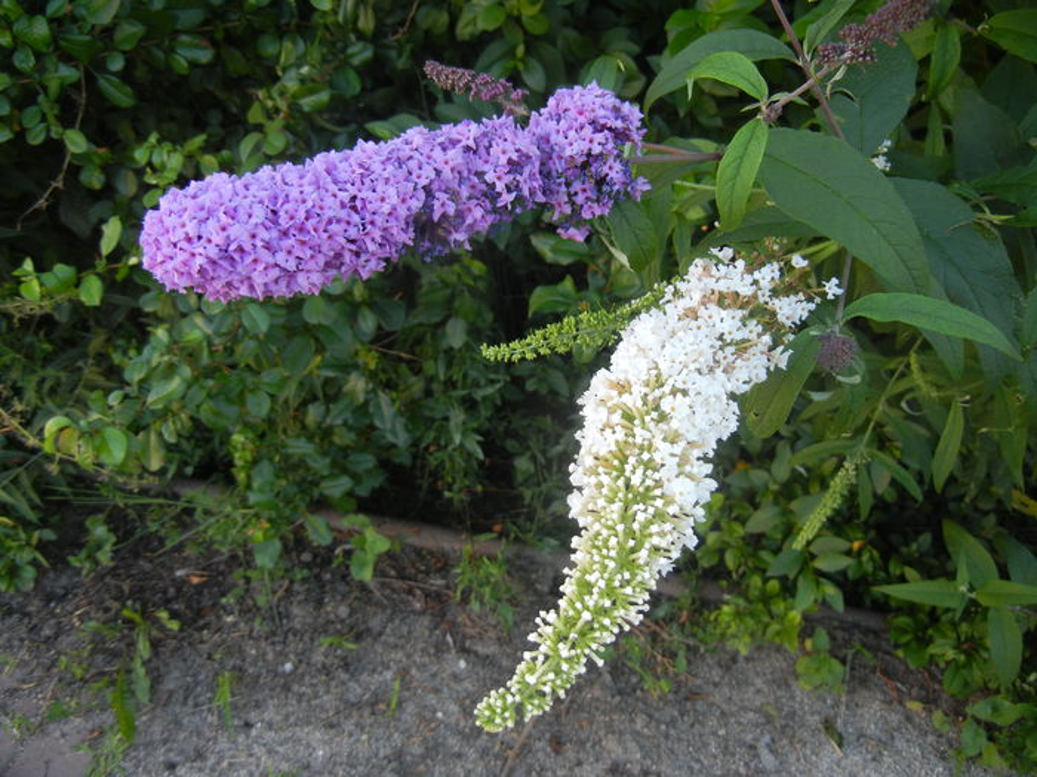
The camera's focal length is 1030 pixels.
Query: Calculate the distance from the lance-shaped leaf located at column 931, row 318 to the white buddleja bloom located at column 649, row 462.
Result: 0.124 meters
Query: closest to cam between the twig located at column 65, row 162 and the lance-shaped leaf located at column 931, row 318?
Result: The lance-shaped leaf
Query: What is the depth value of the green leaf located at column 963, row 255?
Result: 0.449 meters
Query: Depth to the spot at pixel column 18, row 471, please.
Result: 0.752 meters
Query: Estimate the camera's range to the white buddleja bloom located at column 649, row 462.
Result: 0.430 meters
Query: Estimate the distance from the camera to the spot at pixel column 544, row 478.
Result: 0.856 meters
